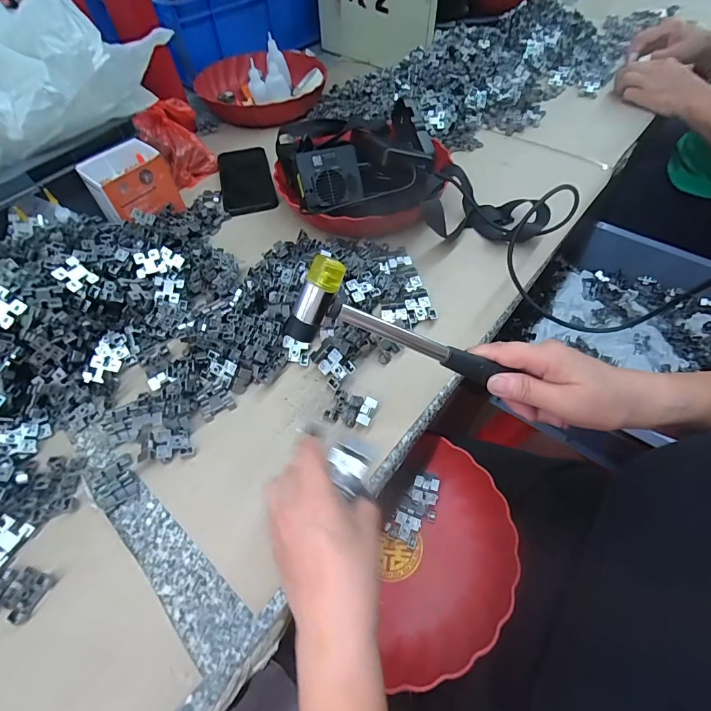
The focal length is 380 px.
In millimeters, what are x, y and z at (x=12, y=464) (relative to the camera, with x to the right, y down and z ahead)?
(-305, 97, 338)

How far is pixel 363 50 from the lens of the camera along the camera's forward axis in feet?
2.875

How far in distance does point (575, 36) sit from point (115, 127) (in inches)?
36.54

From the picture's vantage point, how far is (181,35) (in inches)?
29.28

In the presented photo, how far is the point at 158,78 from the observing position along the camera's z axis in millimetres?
579

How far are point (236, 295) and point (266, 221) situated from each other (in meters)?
0.184

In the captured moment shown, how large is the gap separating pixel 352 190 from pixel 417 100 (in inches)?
12.41

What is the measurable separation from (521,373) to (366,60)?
93.3 centimetres

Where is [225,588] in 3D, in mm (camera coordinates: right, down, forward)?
(-100, 179, 293)

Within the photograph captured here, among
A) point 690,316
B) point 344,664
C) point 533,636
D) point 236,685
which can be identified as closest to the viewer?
point 344,664

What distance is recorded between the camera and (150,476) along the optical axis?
343mm

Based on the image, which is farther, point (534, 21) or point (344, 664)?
point (534, 21)

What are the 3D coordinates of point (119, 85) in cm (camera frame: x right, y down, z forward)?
(-27.3, -31.3, 44.0)

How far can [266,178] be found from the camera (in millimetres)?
667

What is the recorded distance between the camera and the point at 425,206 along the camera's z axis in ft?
1.495

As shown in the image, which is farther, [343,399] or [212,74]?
[212,74]

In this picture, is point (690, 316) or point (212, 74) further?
point (212, 74)

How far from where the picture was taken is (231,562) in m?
0.304

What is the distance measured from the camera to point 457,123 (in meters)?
0.669

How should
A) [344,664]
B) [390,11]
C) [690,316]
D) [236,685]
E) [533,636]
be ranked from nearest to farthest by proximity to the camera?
[344,664]
[236,685]
[533,636]
[690,316]
[390,11]

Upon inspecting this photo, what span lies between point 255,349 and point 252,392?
0.145 ft

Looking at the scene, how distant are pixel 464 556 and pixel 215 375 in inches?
12.79

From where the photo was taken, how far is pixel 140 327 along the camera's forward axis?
42.0 cm
